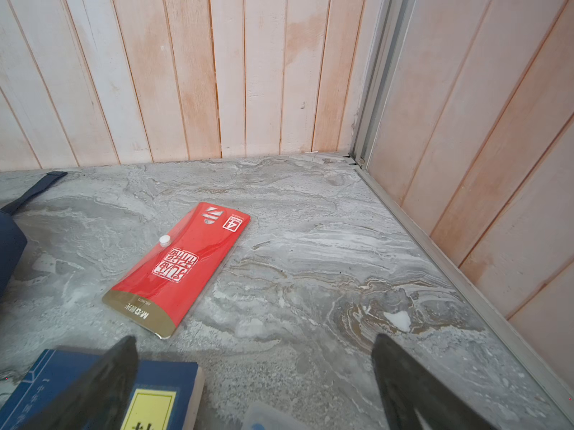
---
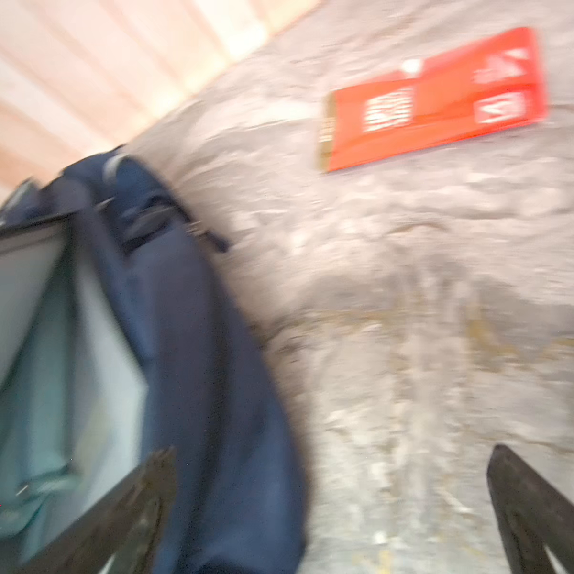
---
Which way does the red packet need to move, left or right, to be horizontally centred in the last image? Left.
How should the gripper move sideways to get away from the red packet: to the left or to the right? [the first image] Right.
